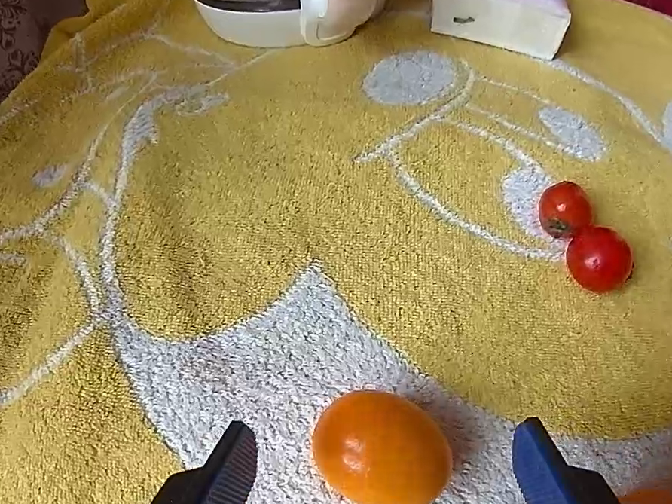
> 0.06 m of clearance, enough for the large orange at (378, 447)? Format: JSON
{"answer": true}
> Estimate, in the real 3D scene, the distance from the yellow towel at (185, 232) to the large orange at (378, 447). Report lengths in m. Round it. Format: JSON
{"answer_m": 0.13}
